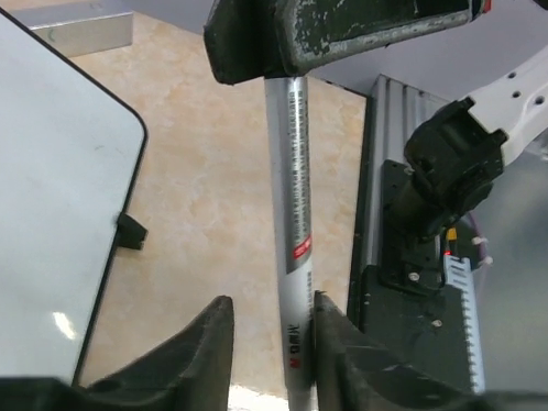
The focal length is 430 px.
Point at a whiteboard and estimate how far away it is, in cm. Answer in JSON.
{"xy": [26, 152], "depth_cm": 32.9}
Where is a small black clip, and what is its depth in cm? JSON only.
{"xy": [132, 233], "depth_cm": 37.7}
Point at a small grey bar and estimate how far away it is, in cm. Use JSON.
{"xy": [83, 28], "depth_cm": 51.1}
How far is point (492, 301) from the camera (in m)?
0.480
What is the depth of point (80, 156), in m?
0.366
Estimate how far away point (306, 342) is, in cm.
12.5
